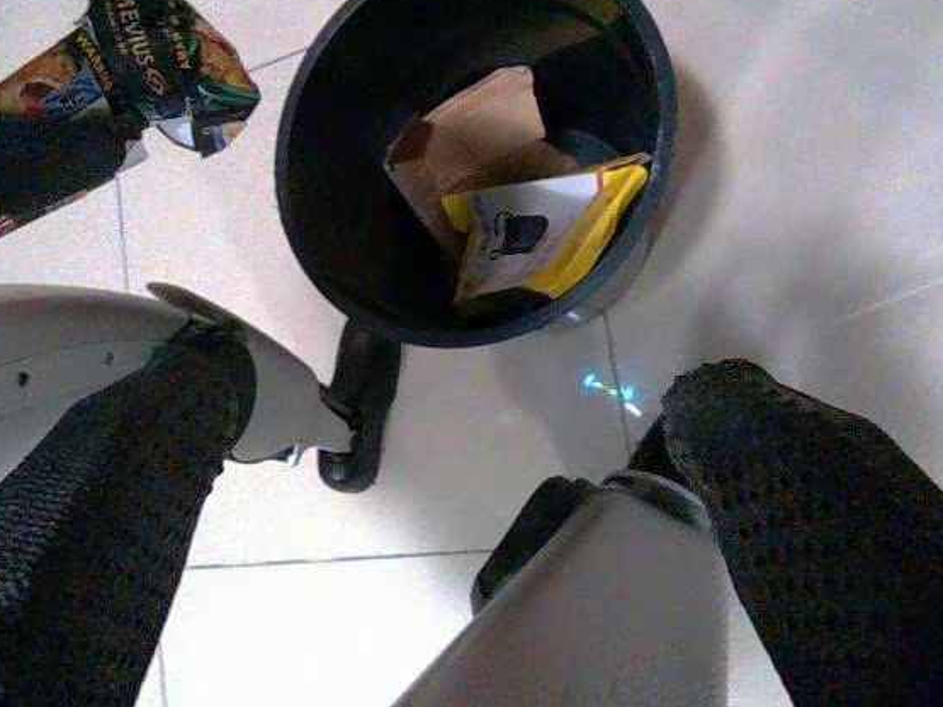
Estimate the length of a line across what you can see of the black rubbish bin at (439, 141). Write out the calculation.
Physical size ≈ 25.4 cm
Opposite edges: (279, 141), (671, 141)
Apparent size = 671 − 279 = 392 px
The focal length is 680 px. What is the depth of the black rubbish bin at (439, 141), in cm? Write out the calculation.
Distance = focal length × physical size / apparent size = 680 × 25.4 / 392 = 44.1 cm
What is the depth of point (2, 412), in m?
0.24
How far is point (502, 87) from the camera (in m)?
0.54
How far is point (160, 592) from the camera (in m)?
0.08
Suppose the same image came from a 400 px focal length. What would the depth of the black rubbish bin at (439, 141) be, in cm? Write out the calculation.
Distance = focal length × physical size / apparent size = 400 × 25.4 / 392 = 25.9 cm
